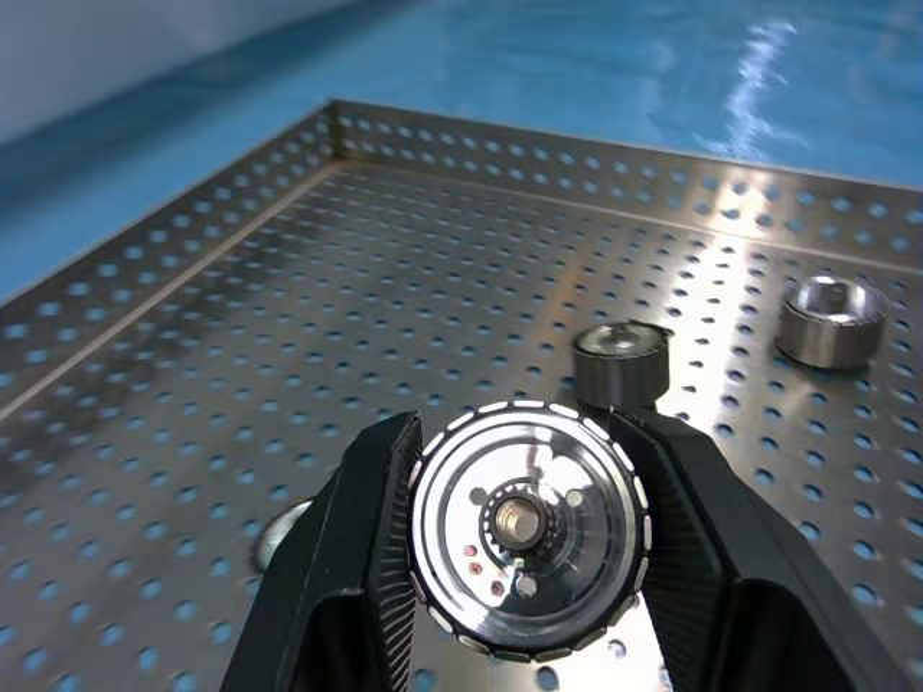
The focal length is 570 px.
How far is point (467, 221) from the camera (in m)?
0.343
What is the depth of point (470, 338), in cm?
27.4
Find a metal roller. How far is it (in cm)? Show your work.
Location: (623, 356)
Opposite edges: (575, 367), (668, 363)
Size in the image = √((668 - 575)² + (367 - 363)²) = 93 px
True size ≈ 3.6 cm
Distance from the camera = focal length · true size / size in the image = 570 · 3.6 / 93 = 22.1 cm
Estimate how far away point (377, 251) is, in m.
0.326
